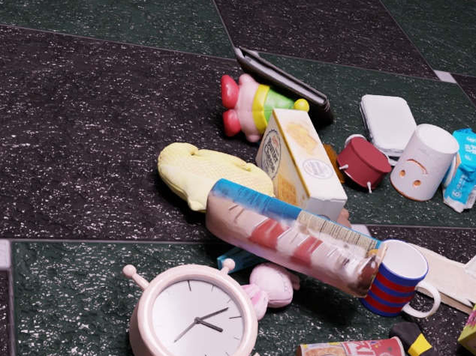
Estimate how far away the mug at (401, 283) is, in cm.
92.6
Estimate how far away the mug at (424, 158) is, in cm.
116.4
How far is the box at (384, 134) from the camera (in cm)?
128.2
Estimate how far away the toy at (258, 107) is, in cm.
108.8
